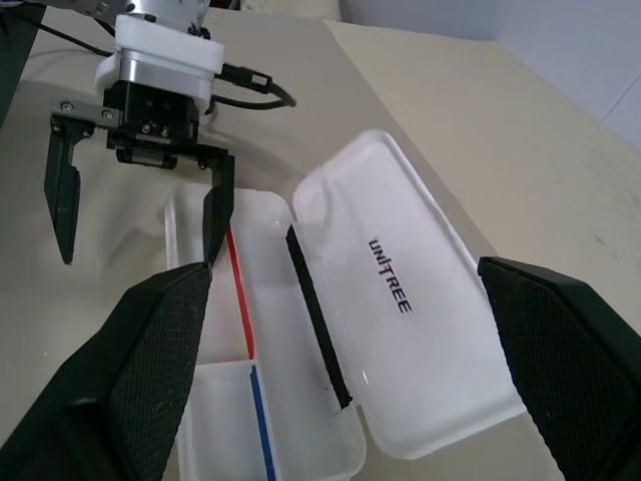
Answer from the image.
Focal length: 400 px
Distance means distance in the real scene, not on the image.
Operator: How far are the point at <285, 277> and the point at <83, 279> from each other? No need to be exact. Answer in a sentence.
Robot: distance from the point at <285, 277> to the point at <83, 279> is roughly 5 inches
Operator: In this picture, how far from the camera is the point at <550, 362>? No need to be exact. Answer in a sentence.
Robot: The point at <550, 362> sits 3 inches from the camera.
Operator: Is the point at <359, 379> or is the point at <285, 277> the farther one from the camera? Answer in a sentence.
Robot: Of the point at <359, 379> and the point at <285, 277>, the more remote from the camera is the point at <285, 277>.
